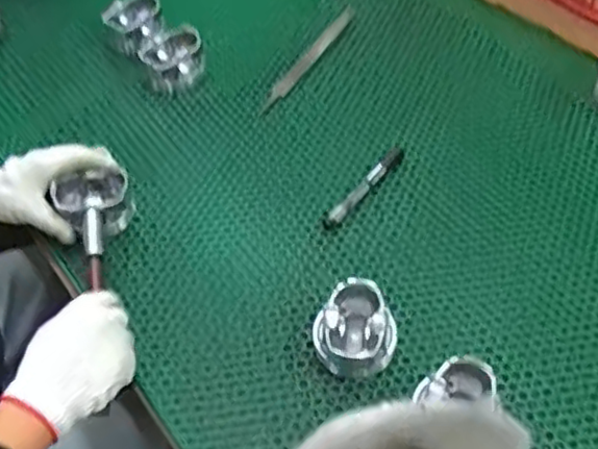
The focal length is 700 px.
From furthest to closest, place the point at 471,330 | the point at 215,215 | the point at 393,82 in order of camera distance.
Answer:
the point at 393,82 → the point at 215,215 → the point at 471,330

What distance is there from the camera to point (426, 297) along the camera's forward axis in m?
0.723

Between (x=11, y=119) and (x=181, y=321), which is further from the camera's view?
(x=11, y=119)

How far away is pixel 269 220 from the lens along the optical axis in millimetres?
793

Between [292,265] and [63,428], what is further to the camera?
[292,265]

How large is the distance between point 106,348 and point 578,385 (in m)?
0.439

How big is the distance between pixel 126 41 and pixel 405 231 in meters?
0.460

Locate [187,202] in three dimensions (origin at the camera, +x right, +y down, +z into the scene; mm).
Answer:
(-131, -26, 822)

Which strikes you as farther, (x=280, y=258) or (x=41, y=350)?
(x=280, y=258)

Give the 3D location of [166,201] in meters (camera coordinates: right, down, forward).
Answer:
(-0.155, -0.027, 0.818)

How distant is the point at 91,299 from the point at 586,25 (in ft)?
2.465

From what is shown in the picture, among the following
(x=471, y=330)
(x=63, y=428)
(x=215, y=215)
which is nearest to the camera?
(x=63, y=428)

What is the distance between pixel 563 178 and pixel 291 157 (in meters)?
0.318

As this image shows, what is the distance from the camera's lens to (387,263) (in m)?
0.748

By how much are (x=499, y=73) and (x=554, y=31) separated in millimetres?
130

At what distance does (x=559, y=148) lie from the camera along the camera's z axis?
829mm

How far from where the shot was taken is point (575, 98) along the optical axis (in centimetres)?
88.2

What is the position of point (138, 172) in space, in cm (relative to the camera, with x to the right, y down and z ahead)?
(-19.6, -6.4, 85.8)

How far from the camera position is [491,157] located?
83.1 cm

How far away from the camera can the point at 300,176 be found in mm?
824

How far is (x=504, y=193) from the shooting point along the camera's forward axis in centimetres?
80.2

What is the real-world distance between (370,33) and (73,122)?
415mm

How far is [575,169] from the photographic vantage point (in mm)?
810
